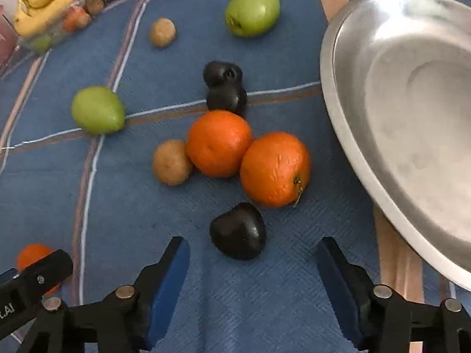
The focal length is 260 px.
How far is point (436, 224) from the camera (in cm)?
11.2
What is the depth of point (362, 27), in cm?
14.3
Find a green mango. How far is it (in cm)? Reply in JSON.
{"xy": [97, 109], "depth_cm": 15.5}
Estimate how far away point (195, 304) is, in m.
0.12
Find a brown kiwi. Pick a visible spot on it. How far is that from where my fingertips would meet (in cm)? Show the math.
Where the fingertips would meet: pixel (252, 247), depth ≈ 12.9 cm
Brown kiwi: pixel (171, 162), depth ≈ 13.6 cm
Forward = object depth - fingertip depth = 13.6 - 12.9 = 0.7 cm
Right of the fingertips ≈ -4.5 cm
Down from the fingertips ≈ -4.4 cm
Distance = sqrt(forward^2 + right^2 + down^2) = sqrt(0.7^2 + (-4.5)^2 + (-4.4)^2) = 6.3 cm
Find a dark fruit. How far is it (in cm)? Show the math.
Location: (238, 231)
Edges: (226, 211), (254, 258)
Size in the image = sqrt((254 - 226)^2 + (258 - 211)^2) = 55 px
Actual size ≈ 2.6 cm
Distance = focal length * actual size / size in the image = 260 * 2.6 / 55 = 12.3 cm
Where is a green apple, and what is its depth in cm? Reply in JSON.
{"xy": [252, 10], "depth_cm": 15.8}
